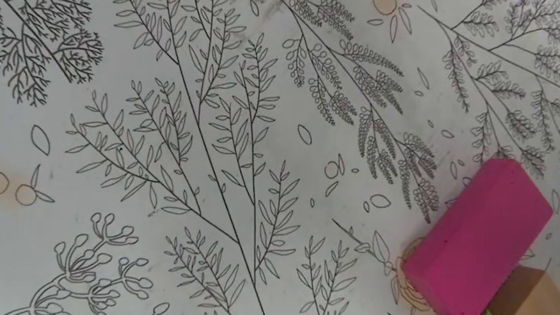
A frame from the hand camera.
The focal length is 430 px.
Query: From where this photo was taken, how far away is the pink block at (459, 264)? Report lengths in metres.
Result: 0.164 metres
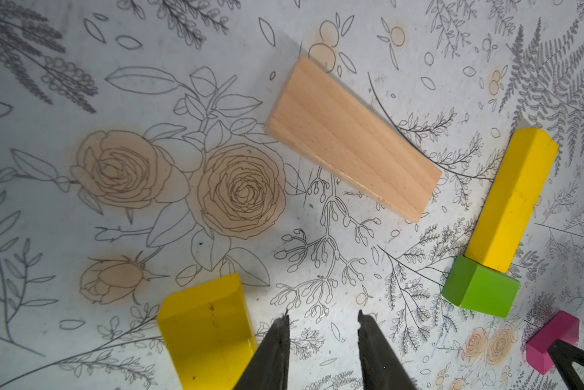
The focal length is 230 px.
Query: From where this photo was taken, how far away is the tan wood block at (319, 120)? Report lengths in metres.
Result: 0.091 metres
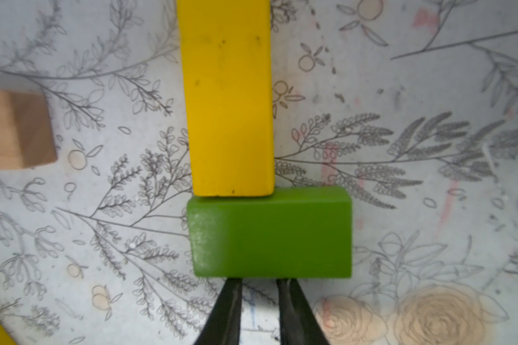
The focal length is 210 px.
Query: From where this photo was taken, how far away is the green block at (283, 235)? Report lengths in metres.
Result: 0.077 metres
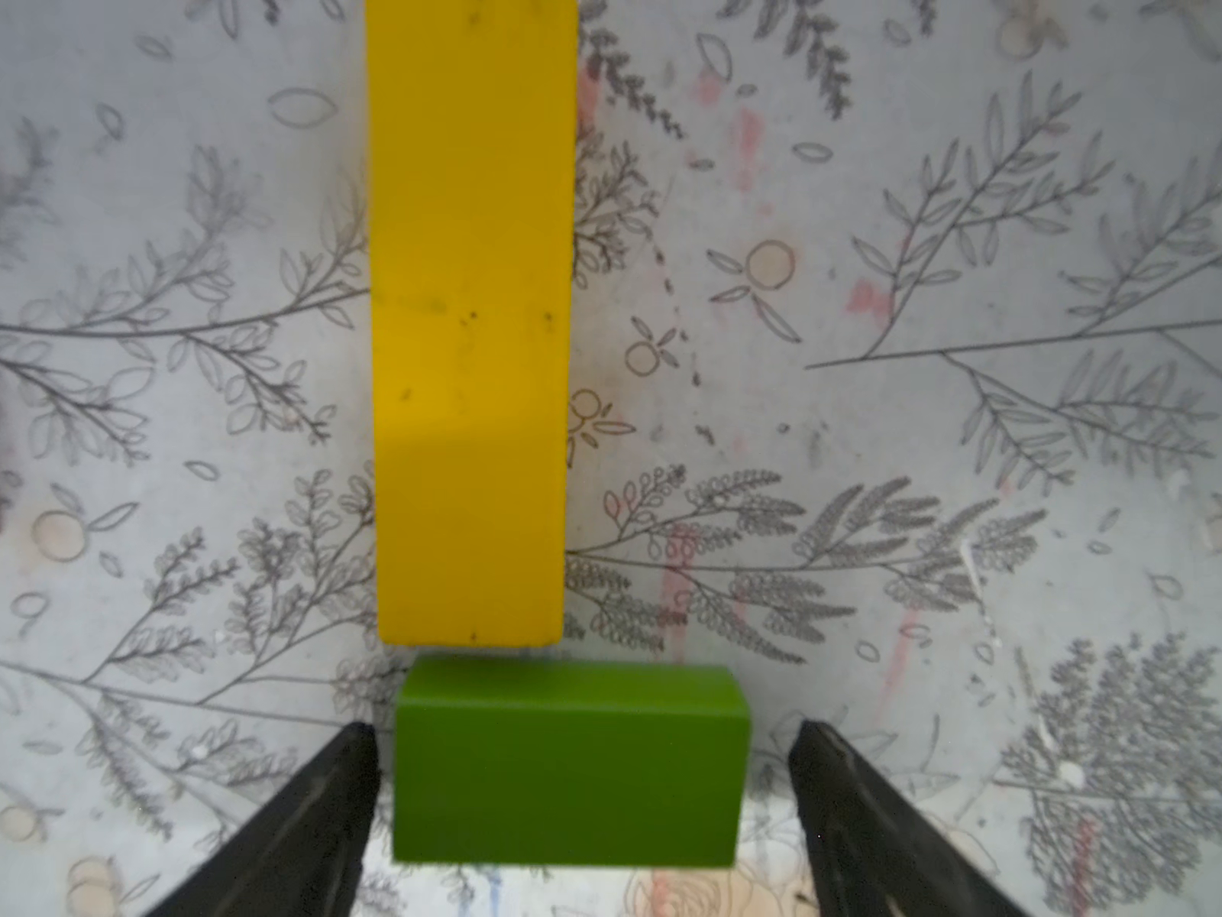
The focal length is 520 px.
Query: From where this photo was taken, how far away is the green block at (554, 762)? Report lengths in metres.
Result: 0.085 metres
